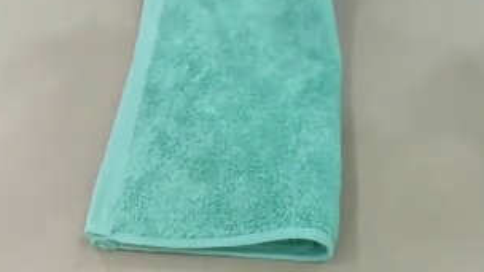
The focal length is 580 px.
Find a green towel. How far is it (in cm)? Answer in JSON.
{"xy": [222, 166], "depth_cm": 39.6}
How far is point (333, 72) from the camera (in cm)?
44.3
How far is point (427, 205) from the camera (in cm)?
39.9
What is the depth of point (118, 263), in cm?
35.7
